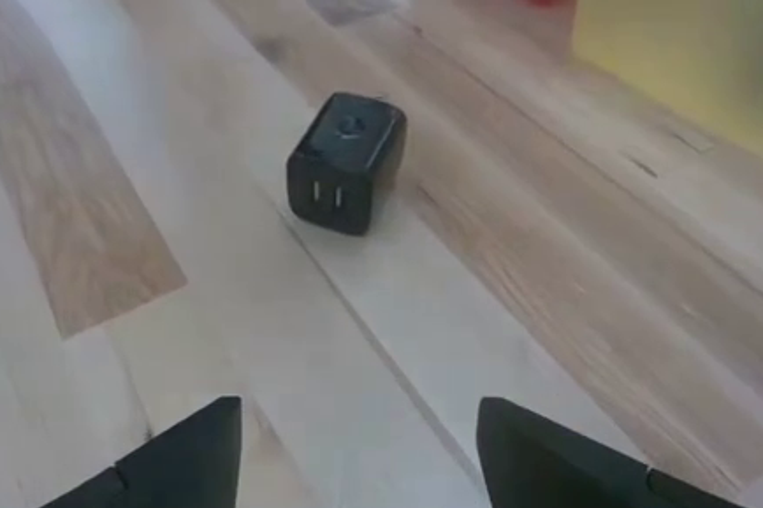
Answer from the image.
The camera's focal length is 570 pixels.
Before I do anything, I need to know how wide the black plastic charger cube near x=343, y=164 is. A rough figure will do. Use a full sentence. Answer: The span of the black plastic charger cube near x=343, y=164 from edge to edge is 4 centimetres.
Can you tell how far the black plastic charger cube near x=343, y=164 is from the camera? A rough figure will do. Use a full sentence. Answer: Looking through the camera, the black plastic charger cube near x=343, y=164 is about 19 centimetres away.
